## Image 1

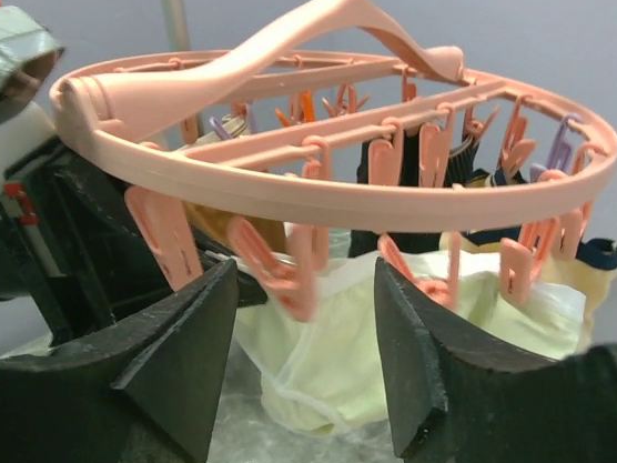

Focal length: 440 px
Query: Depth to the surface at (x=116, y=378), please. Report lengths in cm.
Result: 6.5 cm
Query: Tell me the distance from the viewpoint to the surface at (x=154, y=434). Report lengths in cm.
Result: 7.9 cm
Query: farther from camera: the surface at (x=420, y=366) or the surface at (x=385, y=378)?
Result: the surface at (x=385, y=378)
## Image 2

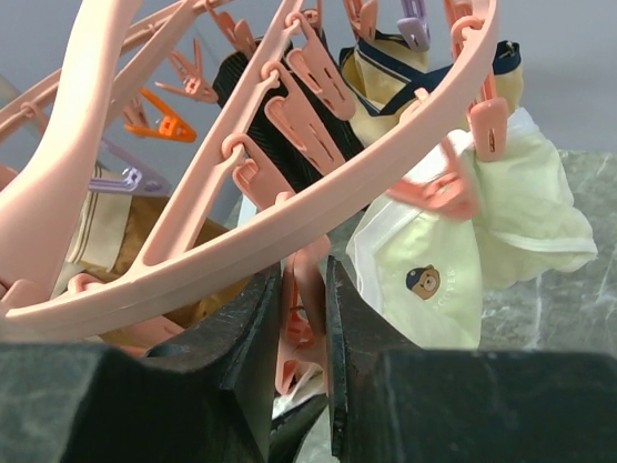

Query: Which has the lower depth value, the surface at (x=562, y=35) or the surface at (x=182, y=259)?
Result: the surface at (x=182, y=259)
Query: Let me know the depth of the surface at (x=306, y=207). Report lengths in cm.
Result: 12.0 cm
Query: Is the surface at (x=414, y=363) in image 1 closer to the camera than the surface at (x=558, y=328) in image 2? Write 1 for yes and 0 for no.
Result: 1
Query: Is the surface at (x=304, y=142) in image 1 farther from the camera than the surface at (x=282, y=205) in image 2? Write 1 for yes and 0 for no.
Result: 1
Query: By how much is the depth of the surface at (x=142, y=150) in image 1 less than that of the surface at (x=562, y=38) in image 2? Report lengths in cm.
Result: 27.6 cm
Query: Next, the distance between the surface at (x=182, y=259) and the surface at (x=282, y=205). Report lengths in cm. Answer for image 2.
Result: 3.1 cm
